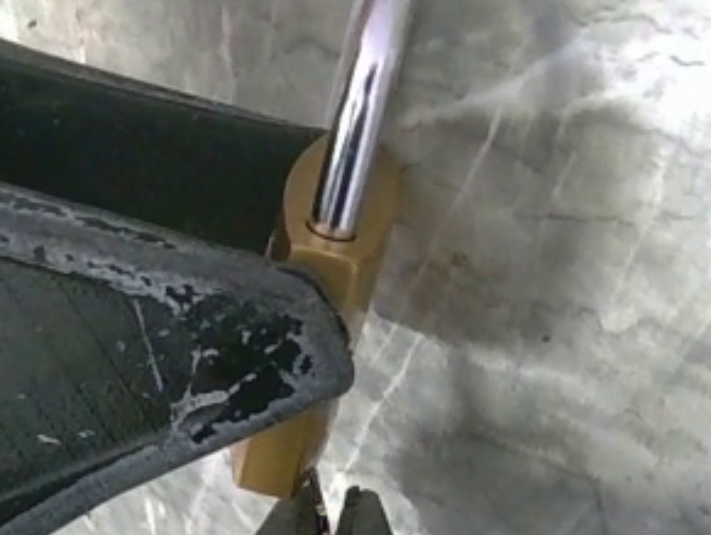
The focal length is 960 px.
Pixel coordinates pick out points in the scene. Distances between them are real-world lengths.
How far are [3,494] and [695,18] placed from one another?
8.1 centimetres

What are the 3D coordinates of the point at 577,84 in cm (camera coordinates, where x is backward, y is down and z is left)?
(-9.9, -1.8, -2.2)

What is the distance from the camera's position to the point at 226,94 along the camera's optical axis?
0.155 m

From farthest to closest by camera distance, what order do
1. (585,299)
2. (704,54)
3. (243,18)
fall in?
(243,18)
(585,299)
(704,54)

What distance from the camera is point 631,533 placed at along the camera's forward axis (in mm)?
112

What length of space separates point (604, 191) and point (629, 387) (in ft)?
0.072

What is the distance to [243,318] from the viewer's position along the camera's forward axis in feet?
0.299

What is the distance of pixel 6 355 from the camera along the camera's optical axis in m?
0.093

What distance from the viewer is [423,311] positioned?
131mm

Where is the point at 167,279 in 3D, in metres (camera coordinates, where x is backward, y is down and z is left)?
(-0.089, 0.001, 0.017)

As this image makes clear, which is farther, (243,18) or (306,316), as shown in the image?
(243,18)

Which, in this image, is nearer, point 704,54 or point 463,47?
point 704,54

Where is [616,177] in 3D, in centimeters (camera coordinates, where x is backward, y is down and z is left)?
(-9.8, -0.9, -2.6)

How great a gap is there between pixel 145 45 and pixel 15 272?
91 millimetres

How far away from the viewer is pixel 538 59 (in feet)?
0.334

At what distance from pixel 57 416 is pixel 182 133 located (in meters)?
0.040

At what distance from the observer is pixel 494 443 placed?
12.8 cm

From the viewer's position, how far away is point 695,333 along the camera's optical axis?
9.6 cm

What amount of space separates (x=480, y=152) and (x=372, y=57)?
25 millimetres

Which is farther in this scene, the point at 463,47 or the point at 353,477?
the point at 353,477

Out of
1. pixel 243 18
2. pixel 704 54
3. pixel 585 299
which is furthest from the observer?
pixel 243 18

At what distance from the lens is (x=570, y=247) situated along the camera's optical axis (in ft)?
0.347
